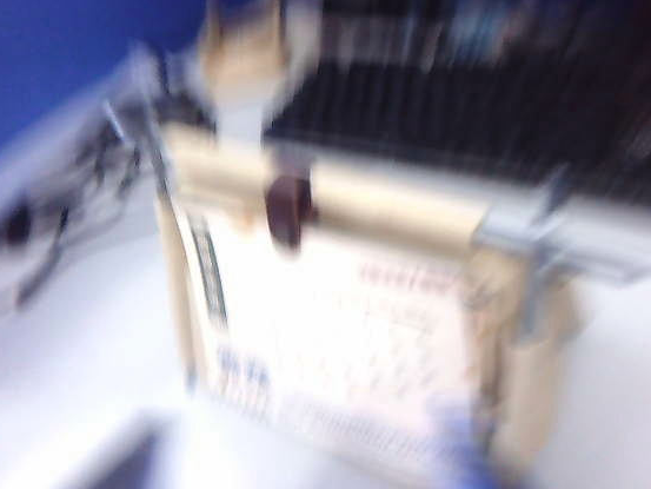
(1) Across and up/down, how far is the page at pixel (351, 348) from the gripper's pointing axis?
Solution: right 0.2 inches and down 3.7 inches
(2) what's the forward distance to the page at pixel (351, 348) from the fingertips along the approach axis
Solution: 4.1 inches
